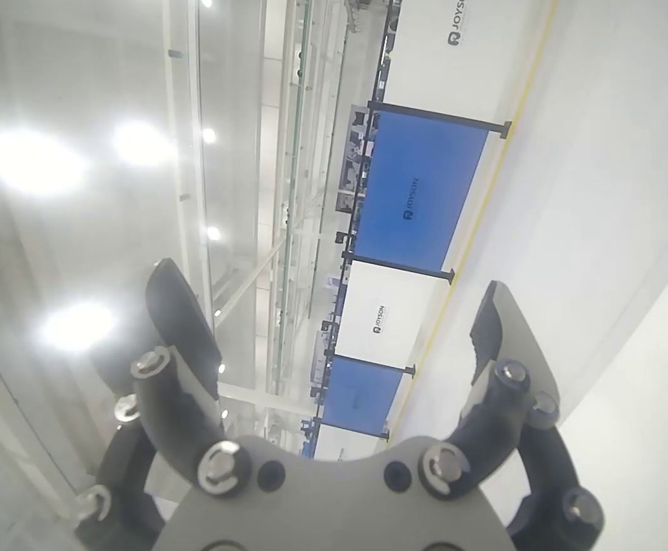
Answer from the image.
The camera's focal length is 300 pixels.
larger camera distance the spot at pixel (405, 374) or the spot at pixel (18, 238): spot at pixel (405, 374)
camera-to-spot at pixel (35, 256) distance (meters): 2.9
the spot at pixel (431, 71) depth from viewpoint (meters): 2.4
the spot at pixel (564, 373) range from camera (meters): 1.4
